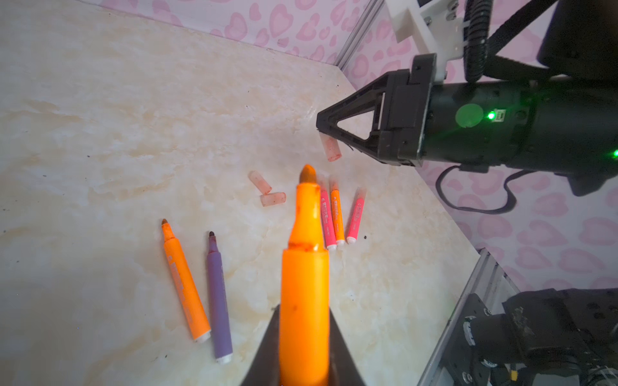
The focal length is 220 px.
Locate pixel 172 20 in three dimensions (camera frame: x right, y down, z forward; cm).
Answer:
(-27.2, -34.1, 45.8)

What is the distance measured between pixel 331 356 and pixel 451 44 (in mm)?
216

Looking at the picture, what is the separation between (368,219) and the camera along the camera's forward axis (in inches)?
16.51

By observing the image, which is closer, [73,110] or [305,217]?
[305,217]

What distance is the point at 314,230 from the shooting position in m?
0.068

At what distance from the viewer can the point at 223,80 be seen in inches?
16.58

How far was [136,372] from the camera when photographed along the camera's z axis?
0.577 ft

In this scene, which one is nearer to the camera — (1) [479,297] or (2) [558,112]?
(2) [558,112]

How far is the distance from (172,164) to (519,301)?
0.522 metres

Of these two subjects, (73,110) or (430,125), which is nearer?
(430,125)

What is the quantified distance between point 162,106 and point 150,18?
25.5 cm

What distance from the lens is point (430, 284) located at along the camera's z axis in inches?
16.16

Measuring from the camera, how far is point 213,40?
1.567 ft

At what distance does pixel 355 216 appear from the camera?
15.22 inches

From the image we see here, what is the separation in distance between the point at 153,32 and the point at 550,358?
75.7cm

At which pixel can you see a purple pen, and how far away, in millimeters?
[218,293], 223 millimeters

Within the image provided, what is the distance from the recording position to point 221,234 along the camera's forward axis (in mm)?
268

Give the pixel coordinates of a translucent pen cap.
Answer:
(332,148)

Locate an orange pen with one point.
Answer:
(304, 267)

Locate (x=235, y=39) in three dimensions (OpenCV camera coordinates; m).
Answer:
(-0.168, -0.371, 0.559)
